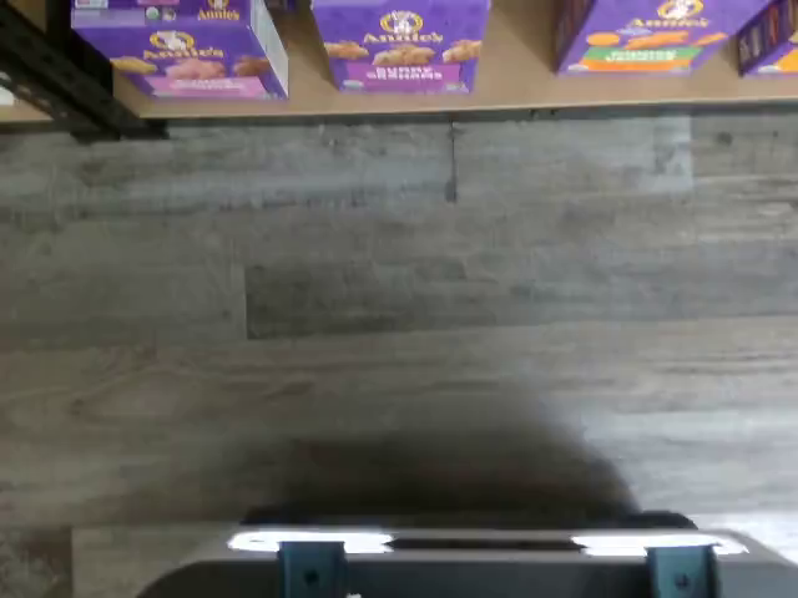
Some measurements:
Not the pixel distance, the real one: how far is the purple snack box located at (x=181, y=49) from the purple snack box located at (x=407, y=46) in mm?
approximately 188 mm
